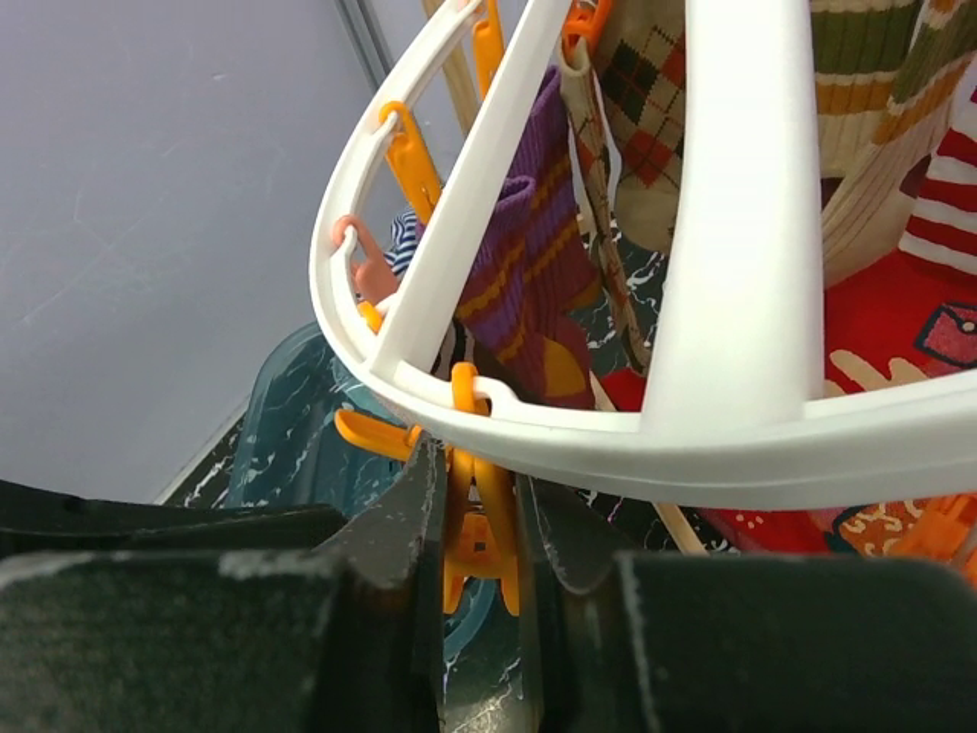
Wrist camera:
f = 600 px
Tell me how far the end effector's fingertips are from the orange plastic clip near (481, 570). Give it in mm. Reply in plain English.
The orange plastic clip near (481, 570) sits 33 mm from the gripper's fingertips.

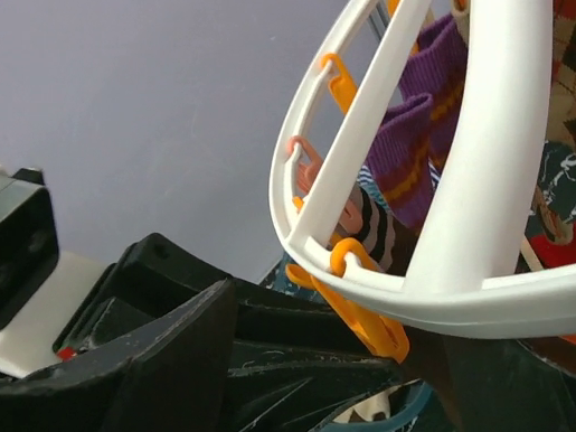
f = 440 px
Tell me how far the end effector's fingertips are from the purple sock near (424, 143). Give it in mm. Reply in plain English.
The purple sock near (424, 143) sits 231 mm from the gripper's fingertips.

